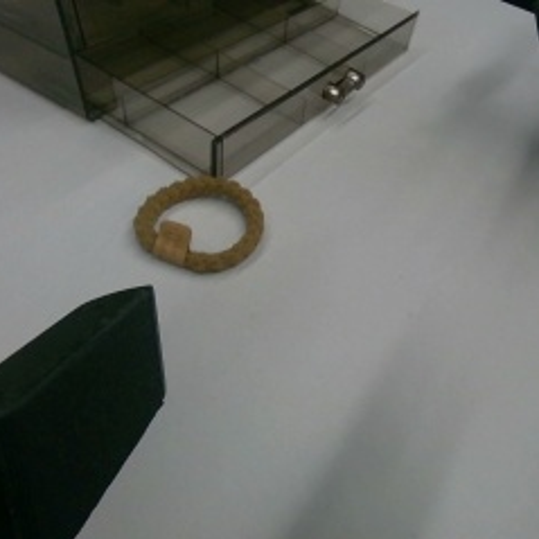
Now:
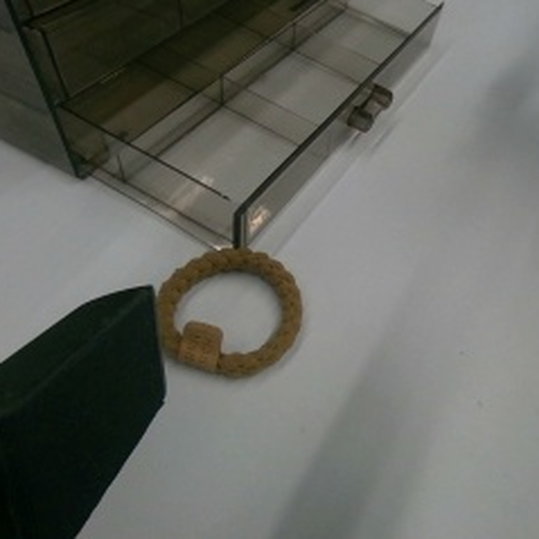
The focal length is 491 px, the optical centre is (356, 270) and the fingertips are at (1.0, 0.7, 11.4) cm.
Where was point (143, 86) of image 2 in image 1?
[154, 59]
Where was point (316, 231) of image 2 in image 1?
[286, 176]
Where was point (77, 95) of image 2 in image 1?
[95, 46]
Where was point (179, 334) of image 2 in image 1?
[155, 232]
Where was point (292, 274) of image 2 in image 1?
[258, 200]
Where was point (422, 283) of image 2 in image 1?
[374, 223]
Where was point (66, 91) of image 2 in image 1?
[86, 42]
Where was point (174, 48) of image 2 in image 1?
[183, 33]
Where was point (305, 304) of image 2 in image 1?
[267, 225]
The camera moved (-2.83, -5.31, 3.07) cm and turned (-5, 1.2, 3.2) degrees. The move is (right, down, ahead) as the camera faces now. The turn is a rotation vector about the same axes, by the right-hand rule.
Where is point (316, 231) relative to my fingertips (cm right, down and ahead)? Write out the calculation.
In image 1: (286, 176)
Lens distortion: small
Without the rotation = (286, 176) rotated by (5, -1.2, -3.2) degrees = (267, 135)
Shift in y = 135 - 231 = -96 px
Pixels from centre = 135 - 270 = -135 px
Depth = (focal length · move down - pixels from centre · move ahead) / shift = (491 · (-5.31) - (-135) · 3.07) / (-96) = (-2607.21 - (-414.45)) / (-96) = -2192.76 / (-96) = 22.8 cm
Right of the camera = (x - centre x) · depth / focal length = (316 - 356) · 22.8 / 491 = -1.9 cm
Down from the camera = (y - centre y) · depth / focal length = (231 - 270) · 22.8 / 491 = -1.8 cm
From the fingertips = (right, down, depth) - fingertips = (-1.9, -1.8, 22.8) - (1.0, 0.7, 11.4) = (-2.9, -2.5, 11.4) cm
Would closing now pinch that exact spot? no
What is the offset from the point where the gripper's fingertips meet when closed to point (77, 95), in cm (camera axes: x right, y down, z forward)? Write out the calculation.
In image 1: (95, 46)
Lens distortion: small
Without the rotation = (95, 46) rotated by (5, -1.2, -3.2) degrees = (56, 5)
Shift in y = 5 - 95 = -90 px
Pixels from centre = 5 - 270 = -265 px
Depth = (focal length · move down - pixels from centre · move ahead) / shift = (491 · (-5.31) - (-265) · 3.07) / (-90) = (-2607.21 - (-813.55)) / (-90) = -1793.66 / (-90) = 19.9 cm
Right of the camera ≈ -11.4 cm
Down from the camera ≈ -7.2 cm
From the fingertips = (right, down, depth) - fingertips = (-11.4, -7.2, 19.9) - (1.0, 0.7, 11.4) = (-12.4, -7.9, 8.5) cm
Would closing now pinch that exact spot? no
